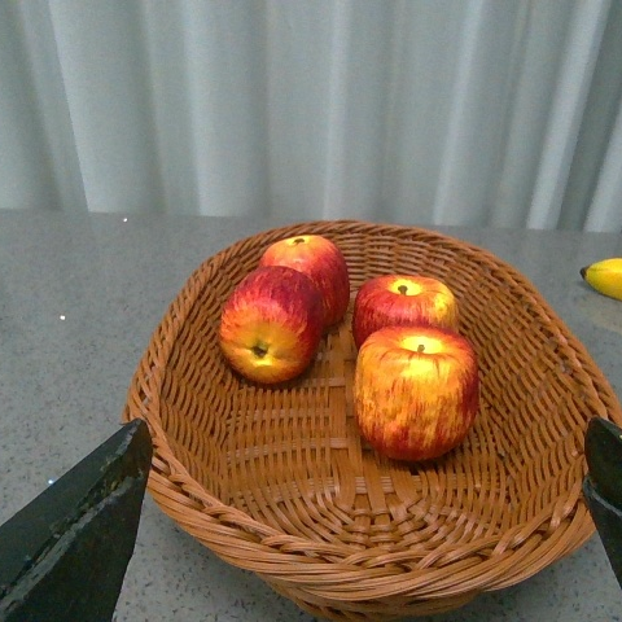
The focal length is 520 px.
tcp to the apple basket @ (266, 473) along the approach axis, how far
Still 12.1 cm.
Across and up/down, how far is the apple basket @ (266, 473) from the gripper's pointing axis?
Move the gripper 3.4 cm left and 14.1 cm down.
